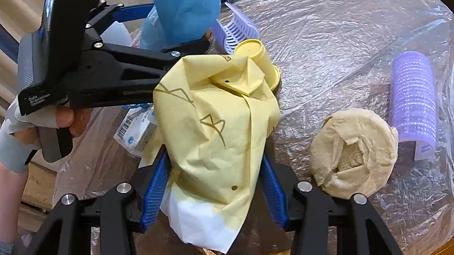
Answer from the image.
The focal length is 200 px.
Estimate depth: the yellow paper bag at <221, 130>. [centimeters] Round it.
9 centimeters
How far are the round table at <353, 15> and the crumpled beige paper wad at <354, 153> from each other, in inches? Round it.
7 inches
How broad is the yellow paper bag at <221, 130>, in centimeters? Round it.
6 centimeters
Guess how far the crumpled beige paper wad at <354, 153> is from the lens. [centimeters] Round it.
8 centimeters
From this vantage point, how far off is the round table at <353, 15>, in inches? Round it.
6 inches
